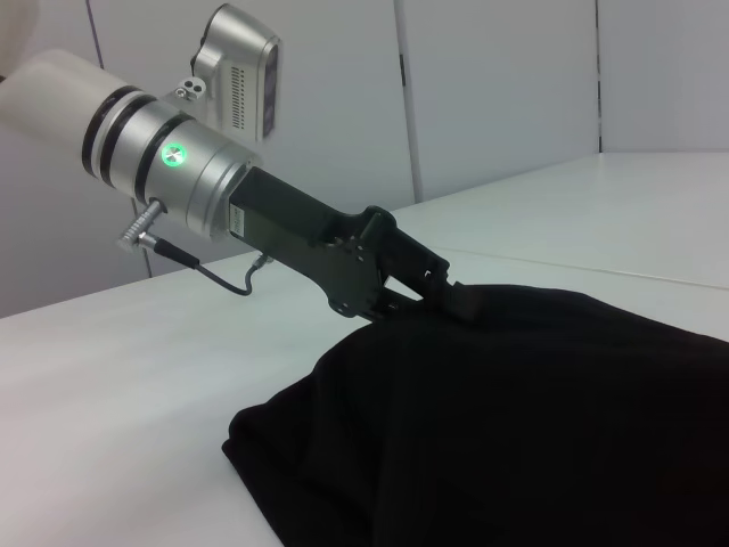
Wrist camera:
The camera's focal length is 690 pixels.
From the look of it, the surface at (22, 470) is 39 cm from the camera.
The surface at (689, 254) sits 60 cm from the camera.
The image puts the surface at (261, 229) at a depth of 36 cm.
